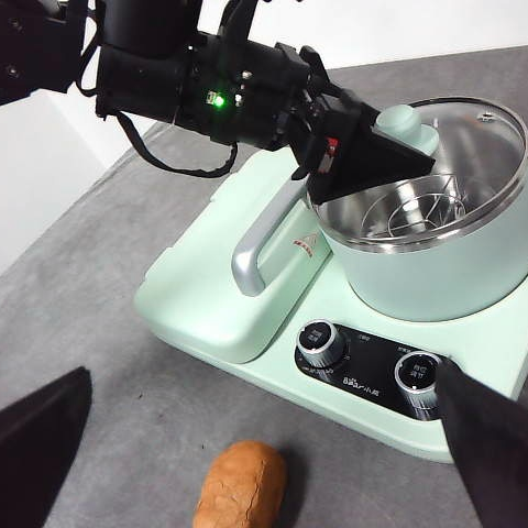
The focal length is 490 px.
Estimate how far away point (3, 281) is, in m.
0.860
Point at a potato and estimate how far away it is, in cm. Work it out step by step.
Position in the image: (240, 485)
Edges: (202, 484), (285, 484)
Apparent size = 285 − 202 = 83 px
Physical size ≈ 6.4 cm
Distance from the camera = focal length × physical size ÷ apparent size = 490 × 6.4 ÷ 83 = 37.8 cm
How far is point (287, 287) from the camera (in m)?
0.434
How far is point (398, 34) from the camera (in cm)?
76.7
